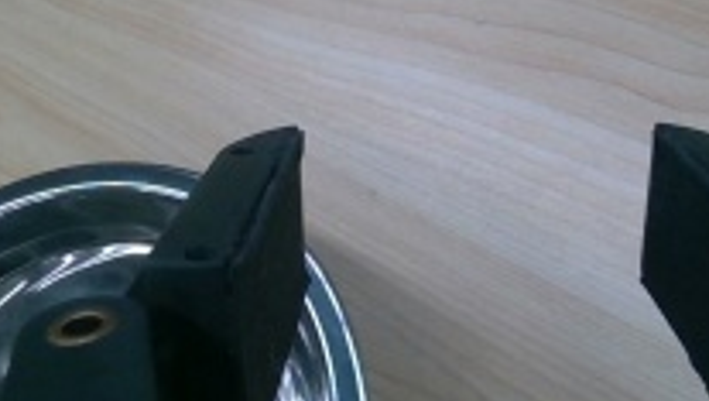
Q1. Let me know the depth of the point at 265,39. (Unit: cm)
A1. 26.2 centimeters.

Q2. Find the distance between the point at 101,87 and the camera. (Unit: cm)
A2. 26.5 centimeters.

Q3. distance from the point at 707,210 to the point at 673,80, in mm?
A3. 161 millimeters.

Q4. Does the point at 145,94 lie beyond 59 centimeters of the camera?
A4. No.

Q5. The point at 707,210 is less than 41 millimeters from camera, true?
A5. No.

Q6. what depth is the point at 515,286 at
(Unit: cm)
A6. 20.4 centimeters.

